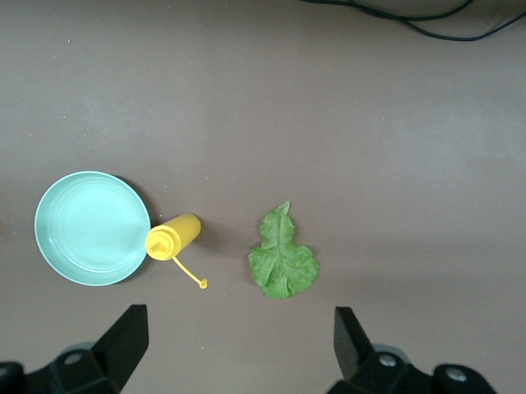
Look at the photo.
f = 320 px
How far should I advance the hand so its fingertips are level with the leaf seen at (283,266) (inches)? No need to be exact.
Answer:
15 in.
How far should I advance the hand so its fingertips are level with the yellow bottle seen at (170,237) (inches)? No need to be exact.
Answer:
10 in.
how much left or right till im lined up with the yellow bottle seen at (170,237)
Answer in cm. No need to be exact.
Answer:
Left by 11 cm.
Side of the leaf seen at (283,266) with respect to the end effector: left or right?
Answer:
Right.
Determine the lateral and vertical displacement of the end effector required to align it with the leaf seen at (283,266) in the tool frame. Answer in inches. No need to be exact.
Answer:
Right by 2 in, down by 4 in.
